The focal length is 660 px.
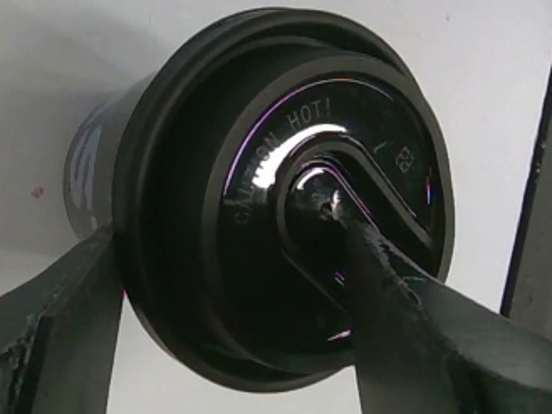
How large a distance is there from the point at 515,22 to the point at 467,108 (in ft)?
0.196

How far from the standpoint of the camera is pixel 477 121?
332 millimetres

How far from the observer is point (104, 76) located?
222mm

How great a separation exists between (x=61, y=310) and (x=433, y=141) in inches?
3.97

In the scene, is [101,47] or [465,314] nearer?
[465,314]

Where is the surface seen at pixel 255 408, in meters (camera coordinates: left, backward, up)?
(0.008, -0.269, -0.080)

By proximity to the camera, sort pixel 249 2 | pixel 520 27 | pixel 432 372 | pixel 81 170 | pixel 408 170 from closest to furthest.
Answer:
pixel 432 372 < pixel 408 170 < pixel 81 170 < pixel 249 2 < pixel 520 27

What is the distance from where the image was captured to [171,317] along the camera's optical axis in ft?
0.454

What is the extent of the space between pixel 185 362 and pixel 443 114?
0.216m

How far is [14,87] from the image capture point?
205mm

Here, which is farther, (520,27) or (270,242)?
(520,27)

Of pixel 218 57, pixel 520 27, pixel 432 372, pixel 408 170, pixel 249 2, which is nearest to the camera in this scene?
pixel 432 372

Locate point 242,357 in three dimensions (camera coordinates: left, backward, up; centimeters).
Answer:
(0.7, -14.1, -3.2)

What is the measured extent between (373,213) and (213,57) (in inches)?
1.98

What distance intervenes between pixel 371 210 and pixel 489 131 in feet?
0.689

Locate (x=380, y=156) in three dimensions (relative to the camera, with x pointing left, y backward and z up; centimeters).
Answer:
(-2.4, -15.1, 1.2)

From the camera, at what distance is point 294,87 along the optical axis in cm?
13.4

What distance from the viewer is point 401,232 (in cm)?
15.3

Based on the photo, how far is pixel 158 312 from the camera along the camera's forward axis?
0.137 m

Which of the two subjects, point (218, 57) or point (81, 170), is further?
point (81, 170)

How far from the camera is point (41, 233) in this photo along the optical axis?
21.4 cm

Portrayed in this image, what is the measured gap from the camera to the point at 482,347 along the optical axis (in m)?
0.082

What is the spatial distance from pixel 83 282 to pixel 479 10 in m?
0.279
